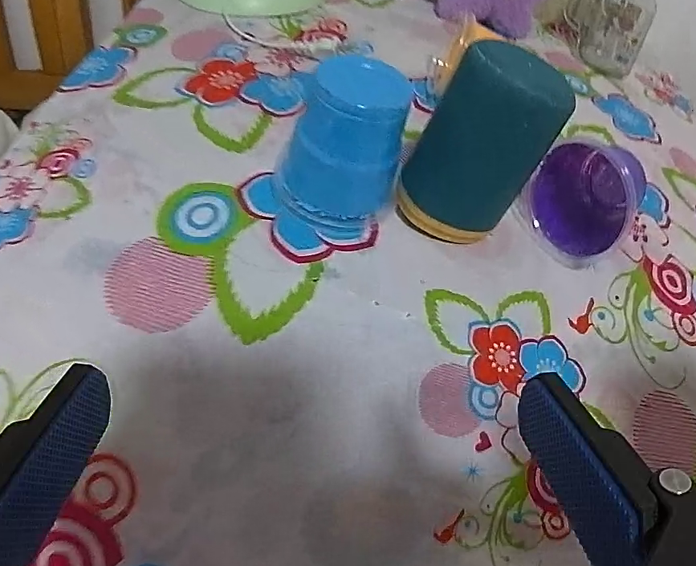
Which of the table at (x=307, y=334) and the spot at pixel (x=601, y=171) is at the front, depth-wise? The table at (x=307, y=334).
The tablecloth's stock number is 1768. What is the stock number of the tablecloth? The tablecloth's stock number is 1768.
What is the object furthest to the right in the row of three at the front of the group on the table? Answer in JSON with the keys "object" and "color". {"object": "cup", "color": "purple"}
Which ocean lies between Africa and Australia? The Indian Ocean
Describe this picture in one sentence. A gripper's two jaws reach over a table covered with a floral cloth, where a blue upside-down cup, a dark green cylindrical object and a purple cup lying on its side sit close together, with other items behind them.
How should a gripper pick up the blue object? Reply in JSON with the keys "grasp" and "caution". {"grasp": "close the jaws gently around its sides from above", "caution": "avoid bumping the dark green object right beside it"}
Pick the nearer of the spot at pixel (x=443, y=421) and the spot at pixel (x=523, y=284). The spot at pixel (x=443, y=421).
